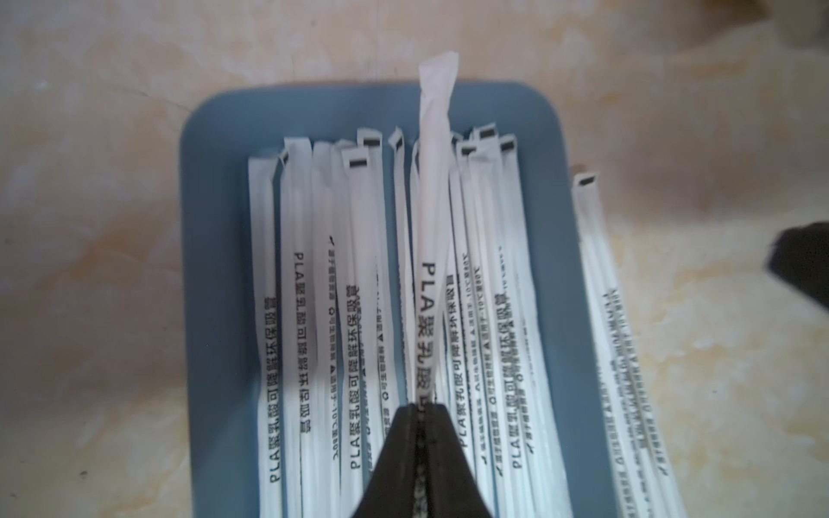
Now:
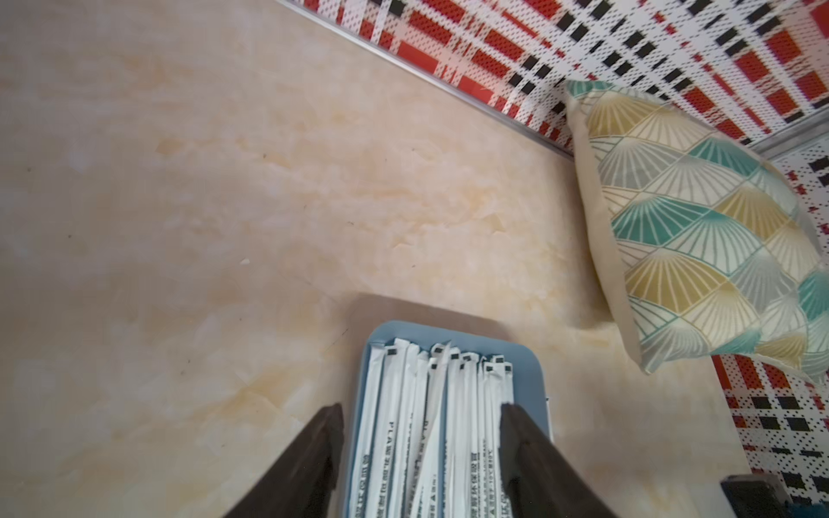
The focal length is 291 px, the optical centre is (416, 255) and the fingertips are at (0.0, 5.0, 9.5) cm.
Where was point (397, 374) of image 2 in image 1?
[298, 187]
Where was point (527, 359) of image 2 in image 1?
[537, 119]
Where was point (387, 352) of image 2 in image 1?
[279, 162]
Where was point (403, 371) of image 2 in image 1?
[309, 183]
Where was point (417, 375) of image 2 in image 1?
[333, 183]
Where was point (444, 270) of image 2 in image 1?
[373, 14]
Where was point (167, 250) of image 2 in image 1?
out of view
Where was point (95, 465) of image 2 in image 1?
out of view
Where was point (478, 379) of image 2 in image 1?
[448, 172]
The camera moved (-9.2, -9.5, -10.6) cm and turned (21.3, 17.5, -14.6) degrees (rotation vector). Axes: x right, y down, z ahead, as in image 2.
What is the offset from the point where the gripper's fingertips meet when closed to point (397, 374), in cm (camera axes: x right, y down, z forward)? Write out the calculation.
Match in image 1: (298, 187)
Lens distortion: small
Corrected for the turn = (298, 187) rotated by (-21.3, -17.5, 14.6) degrees = (195, 250)
Parallax in x = 195 - 397 = -202 px
Pixels from centre = 195 - 416 = -221 px
Depth = (focal length · move right - pixels from centre · move ahead) / parallax = (291 · (-9.2) - (-221) · (-10.6)) / (-202) = (-2677.2 - 2342.6) / (-202) = -5019.8 / (-202) = 24.9 cm
Right of the camera ≈ -1.7 cm
Down from the camera ≈ 9.5 cm
From the fingertips = (right, down, depth) - fingertips = (-1.7, 9.5, 24.9) - (0.0, 5.0, 9.5) = (-1.7, 4.5, 15.4) cm
Is that point where the fingertips would close? no
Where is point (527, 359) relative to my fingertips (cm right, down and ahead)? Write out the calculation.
Match in image 1: (537, 119)
Lens distortion: small, but non-square pixels can throw off triangulation
Depth by eye ≈ 29.2 cm
Right of the camera ≈ 11.1 cm
Down from the camera ≈ 9.8 cm
From the fingertips = (right, down, depth) - fingertips = (11.1, 9.8, 29.2) - (0.0, 5.0, 9.5) = (11.1, 4.8, 19.7) cm
Is that point where the fingertips would close? no
